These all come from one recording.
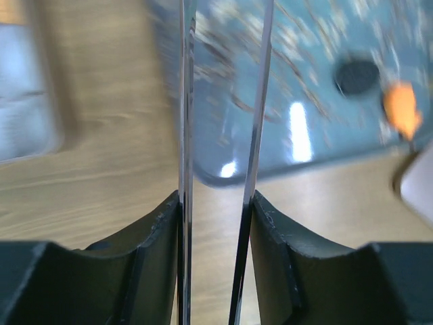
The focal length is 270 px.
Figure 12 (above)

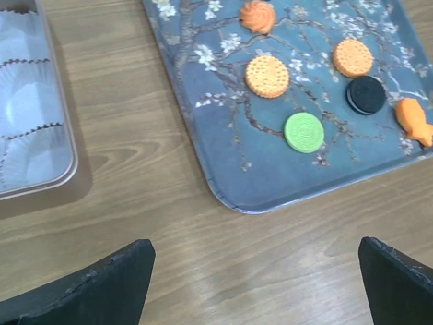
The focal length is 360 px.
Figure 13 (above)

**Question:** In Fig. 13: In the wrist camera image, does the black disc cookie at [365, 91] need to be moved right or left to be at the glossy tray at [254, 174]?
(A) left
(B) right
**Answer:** A

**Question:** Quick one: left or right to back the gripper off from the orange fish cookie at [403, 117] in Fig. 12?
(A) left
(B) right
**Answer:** A

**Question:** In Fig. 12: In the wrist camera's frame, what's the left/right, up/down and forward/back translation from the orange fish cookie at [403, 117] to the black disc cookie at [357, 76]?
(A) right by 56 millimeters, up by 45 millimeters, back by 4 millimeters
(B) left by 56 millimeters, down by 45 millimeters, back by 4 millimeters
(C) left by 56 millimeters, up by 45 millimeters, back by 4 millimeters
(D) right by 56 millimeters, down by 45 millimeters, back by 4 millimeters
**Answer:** C

